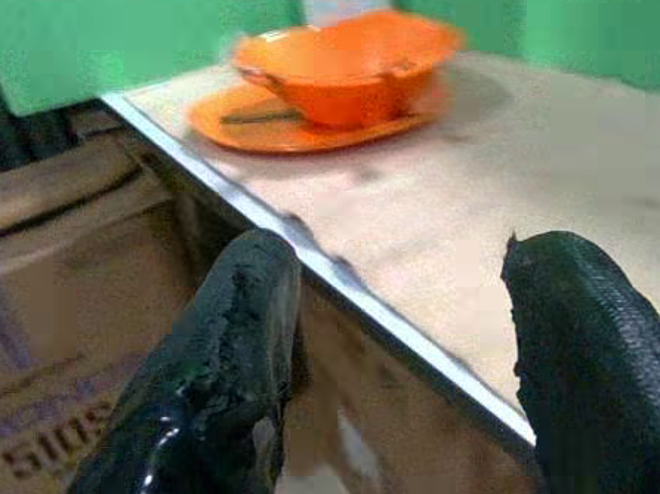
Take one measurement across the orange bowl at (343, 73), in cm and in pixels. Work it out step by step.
Physical span ≈ 13.3 cm
Edge pixels: (269, 88), (454, 52)
Span in pixels = √((454 - 269)² + (88 - 52)²) = 188 px
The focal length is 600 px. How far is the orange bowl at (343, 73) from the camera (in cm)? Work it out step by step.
Depth = focal length · physical span / span in pixels = 600 · 13.3 / 188 = 42.4 cm
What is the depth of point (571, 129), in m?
0.42
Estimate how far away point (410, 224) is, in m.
0.34
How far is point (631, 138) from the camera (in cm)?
40.3
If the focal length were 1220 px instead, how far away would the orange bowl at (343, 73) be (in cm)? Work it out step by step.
Depth = focal length · physical span / span in pixels = 1220 · 13.3 / 188 = 86.3 cm
